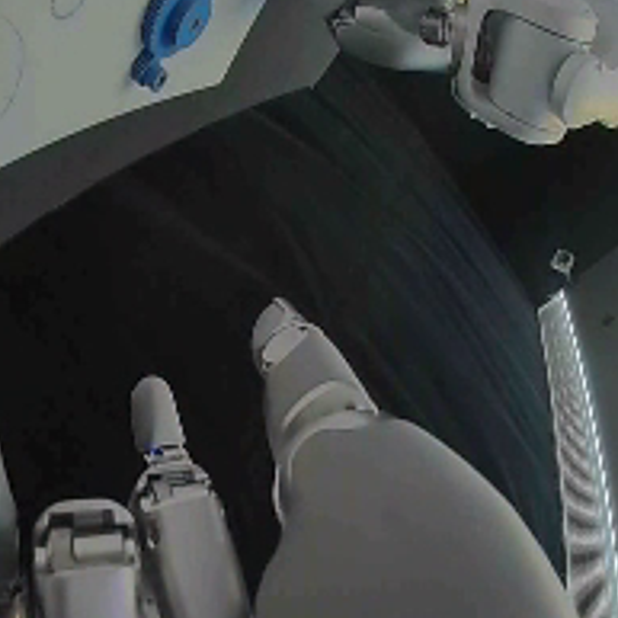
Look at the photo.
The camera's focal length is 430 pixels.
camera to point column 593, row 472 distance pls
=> 195.8cm
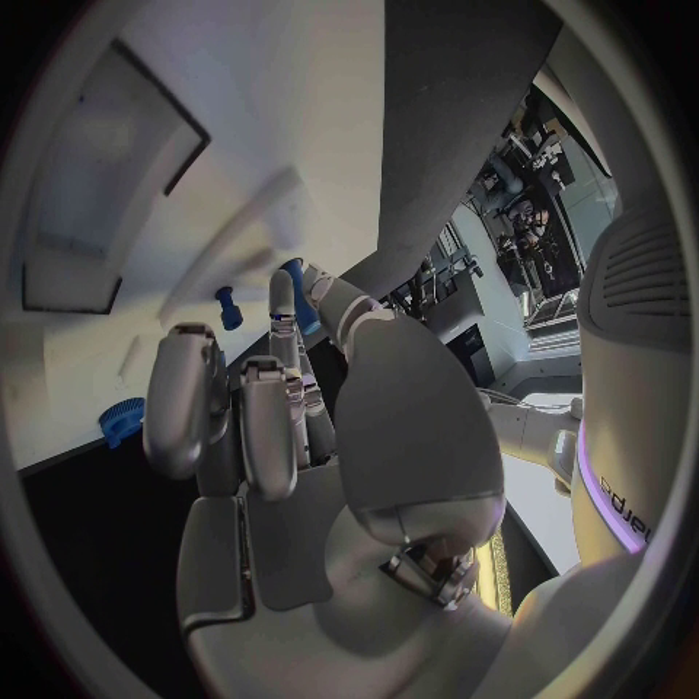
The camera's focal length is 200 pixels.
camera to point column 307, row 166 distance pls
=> 7.8cm
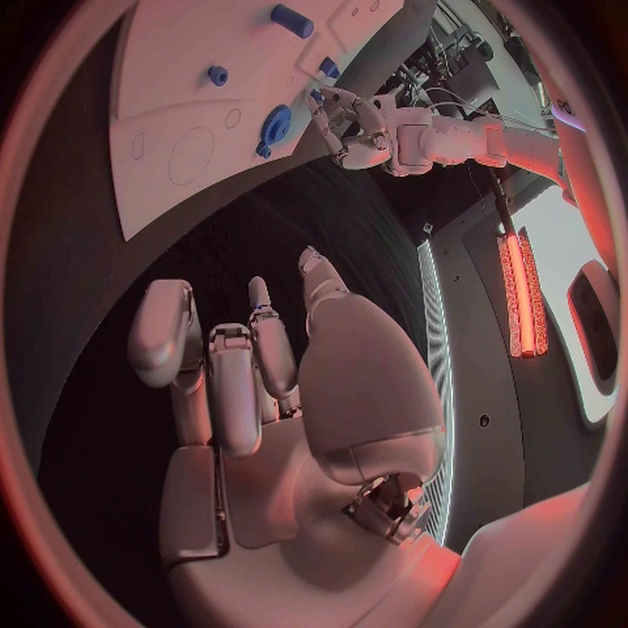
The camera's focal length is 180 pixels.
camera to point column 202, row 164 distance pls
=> 16.7cm
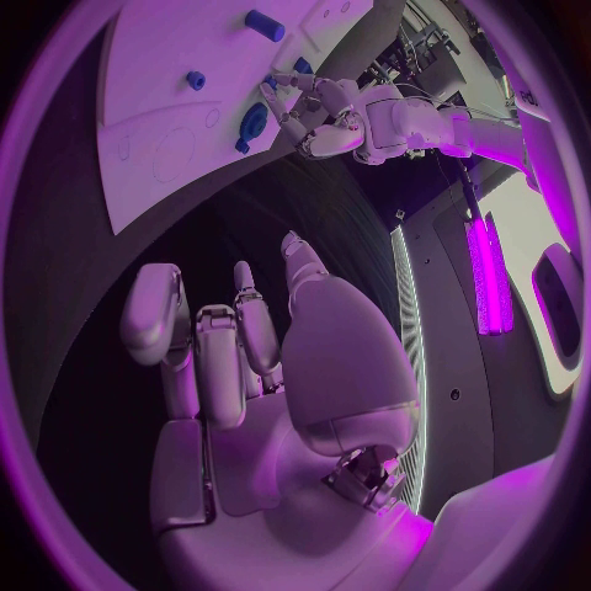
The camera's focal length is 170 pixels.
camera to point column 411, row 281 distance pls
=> 203.6cm
